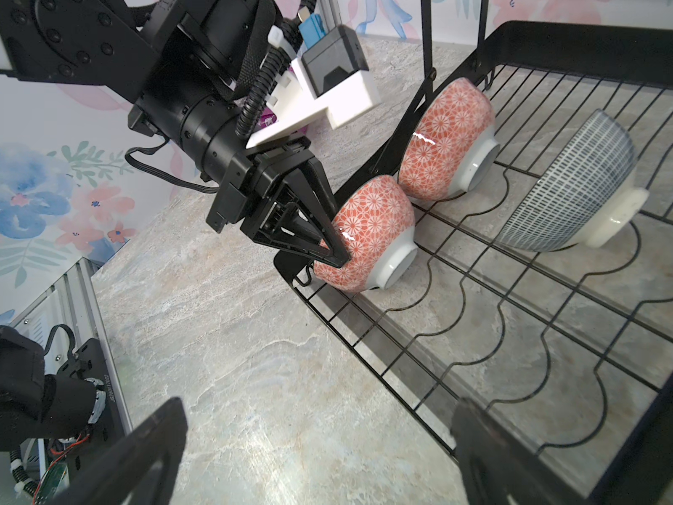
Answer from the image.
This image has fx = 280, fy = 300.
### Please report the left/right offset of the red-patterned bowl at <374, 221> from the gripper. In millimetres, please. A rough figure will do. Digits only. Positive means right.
42

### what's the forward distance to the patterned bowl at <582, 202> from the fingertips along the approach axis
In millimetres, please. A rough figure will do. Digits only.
134

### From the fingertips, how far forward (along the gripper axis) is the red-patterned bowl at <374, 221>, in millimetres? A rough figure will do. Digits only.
158

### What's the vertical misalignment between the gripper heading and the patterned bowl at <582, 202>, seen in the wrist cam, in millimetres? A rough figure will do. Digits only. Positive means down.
-28

